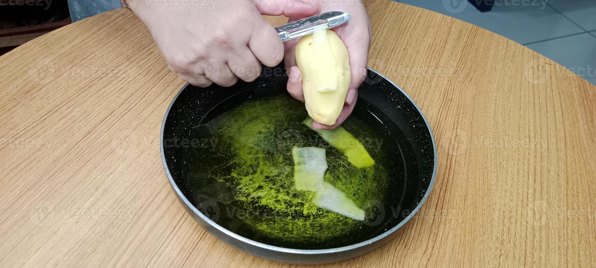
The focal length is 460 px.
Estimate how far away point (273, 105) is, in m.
0.536
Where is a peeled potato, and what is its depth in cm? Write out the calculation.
Location: (323, 74)
Edges: (320, 30), (327, 124)
Span in pixels = sqrt((327 - 320)**2 + (124 - 30)**2) = 94 px
Physical span ~ 9.2 cm
Distance = focal length * physical span / span in pixels = 460 * 9.2 / 94 = 45.0 cm
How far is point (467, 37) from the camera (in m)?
0.631
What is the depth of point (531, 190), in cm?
45.5
